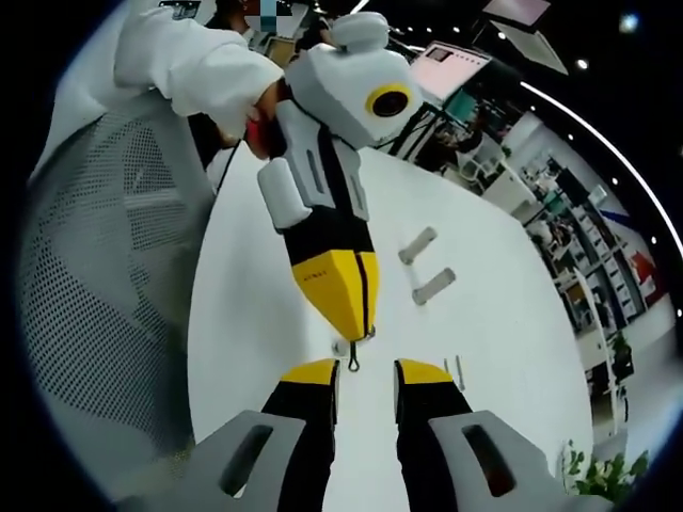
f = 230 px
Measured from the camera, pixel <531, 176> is 3.464m away.
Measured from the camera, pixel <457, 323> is 0.309m away.
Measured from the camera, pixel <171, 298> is 0.193m away.
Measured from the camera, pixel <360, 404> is 0.189m away.
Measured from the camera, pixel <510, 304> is 0.420m away.
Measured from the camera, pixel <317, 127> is 0.115m away.
